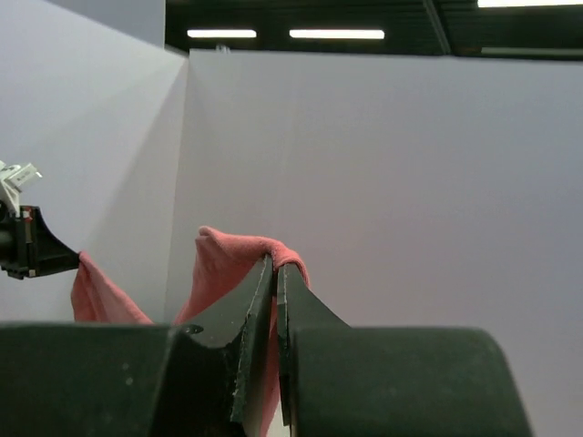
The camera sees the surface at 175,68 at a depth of 106.5 centimeters.
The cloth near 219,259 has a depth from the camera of 18.7 centimeters.
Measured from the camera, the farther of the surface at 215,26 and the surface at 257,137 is the surface at 215,26.
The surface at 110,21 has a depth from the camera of 112.2 centimeters.
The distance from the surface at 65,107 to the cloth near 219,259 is 86.9 centimeters.
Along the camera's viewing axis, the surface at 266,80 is 96.1 centimeters out.
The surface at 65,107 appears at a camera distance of 83.5 centimeters.
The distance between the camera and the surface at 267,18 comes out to 352.9 centimeters.
